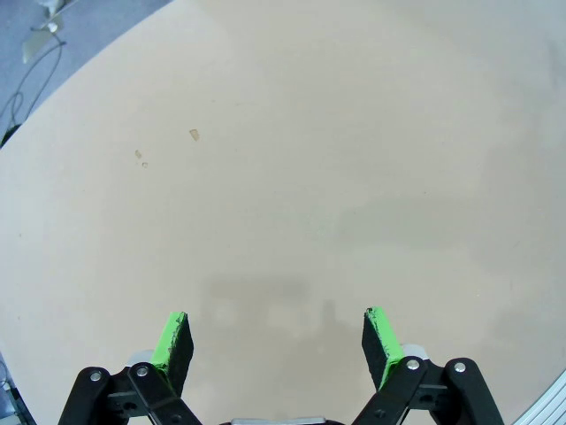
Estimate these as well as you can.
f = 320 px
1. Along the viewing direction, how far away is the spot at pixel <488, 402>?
7.7 centimeters or so.
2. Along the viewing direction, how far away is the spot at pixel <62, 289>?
28.8 centimeters or so.
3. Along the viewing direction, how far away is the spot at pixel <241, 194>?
28.5 centimeters or so.
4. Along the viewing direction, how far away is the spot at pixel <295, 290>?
27.0 centimeters or so.
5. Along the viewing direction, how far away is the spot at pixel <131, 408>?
9.3 centimeters or so.
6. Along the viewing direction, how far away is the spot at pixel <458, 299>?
25.4 centimeters or so.
